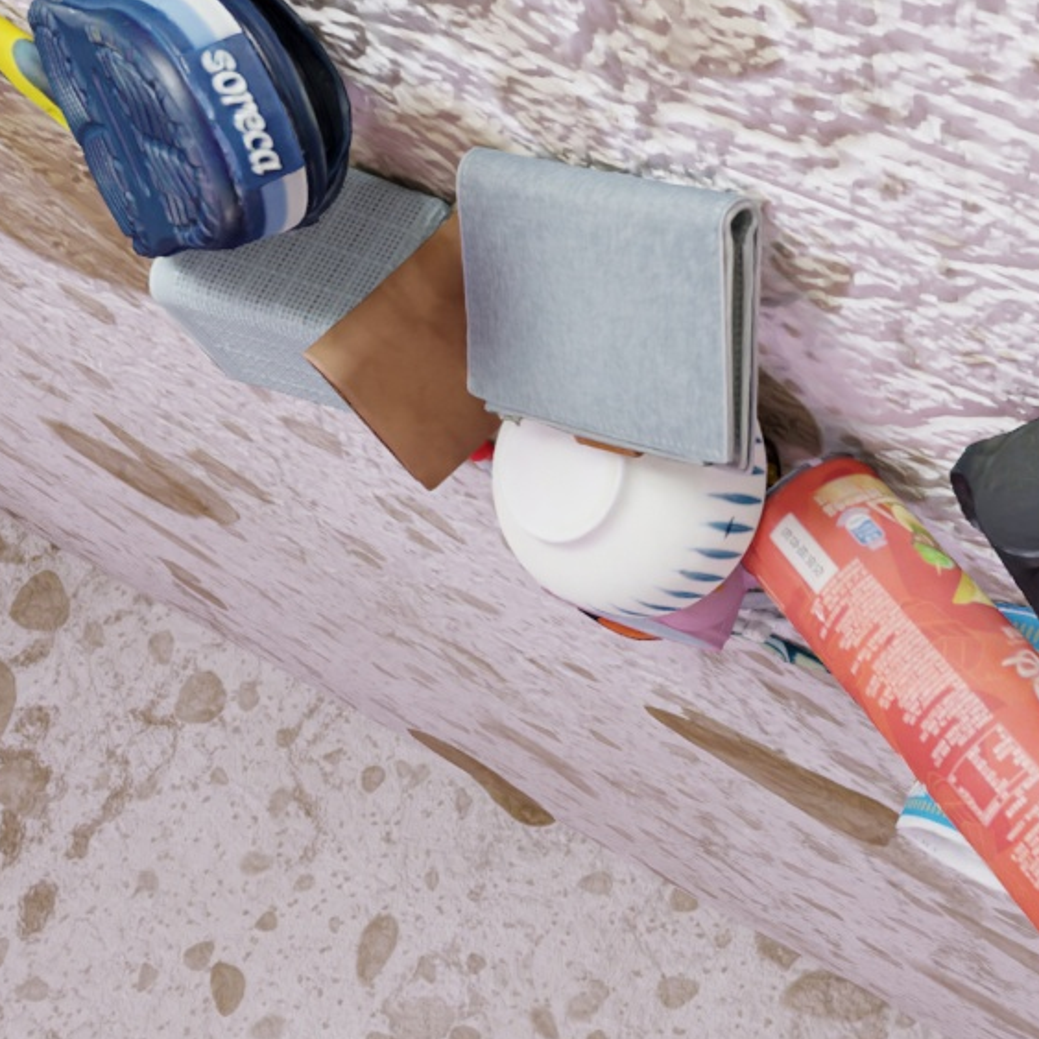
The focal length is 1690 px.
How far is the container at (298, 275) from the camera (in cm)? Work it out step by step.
Edges: (359, 169), (248, 384)
Real size ~ 10.5 cm
Size in the image = sqrt((359 - 248)**2 + (384 - 169)**2) = 242 px
Distance from the camera = focal length * real size / size in the image = 1690 * 10.5 / 242 = 73.3 cm
